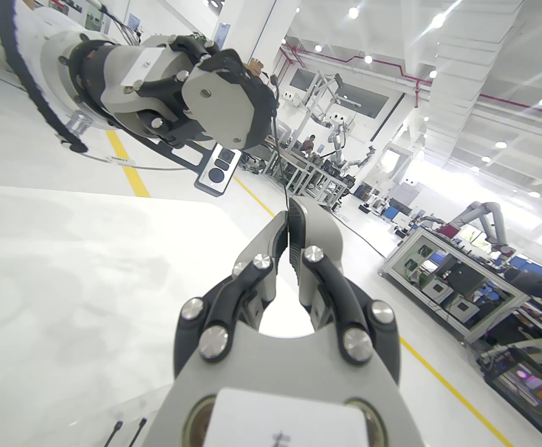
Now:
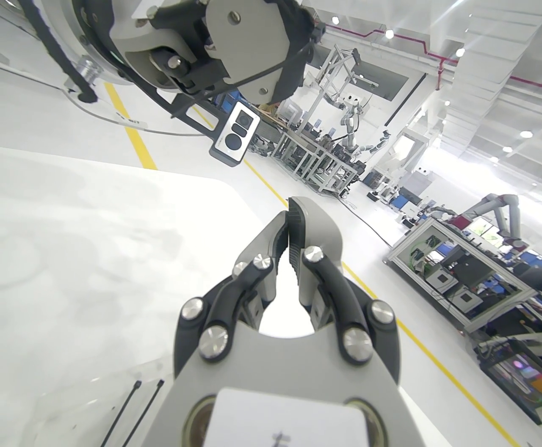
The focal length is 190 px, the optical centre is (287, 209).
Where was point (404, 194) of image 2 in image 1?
[394, 204]
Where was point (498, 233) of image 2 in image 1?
[486, 239]
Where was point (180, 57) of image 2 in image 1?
[162, 118]
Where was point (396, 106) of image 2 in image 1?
[379, 123]
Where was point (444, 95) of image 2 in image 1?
[423, 111]
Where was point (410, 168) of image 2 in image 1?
[398, 179]
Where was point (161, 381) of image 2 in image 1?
[144, 419]
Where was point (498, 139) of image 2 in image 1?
[476, 150]
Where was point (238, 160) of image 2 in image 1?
[221, 191]
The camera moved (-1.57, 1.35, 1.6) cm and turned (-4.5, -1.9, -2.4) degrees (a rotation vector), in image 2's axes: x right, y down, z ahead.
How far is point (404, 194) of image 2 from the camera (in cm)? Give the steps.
In image 1: (394, 204)
Lens distortion: small
Without the rotation = (394, 204) rotated by (4.5, 1.9, 2.4) degrees = (403, 194)
Shift in x = 403 − 404 = -1 px, too small to triangulate
Depth by eye ≈ 613.1 cm
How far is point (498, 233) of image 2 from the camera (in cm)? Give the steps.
In image 1: (486, 239)
Lens distortion: small
Without the rotation = (486, 239) rotated by (4.5, 1.9, 2.4) degrees = (496, 233)
Shift in x = 496 − 498 = -2 px, too small to triangulate
Depth by eye ≈ 272.3 cm
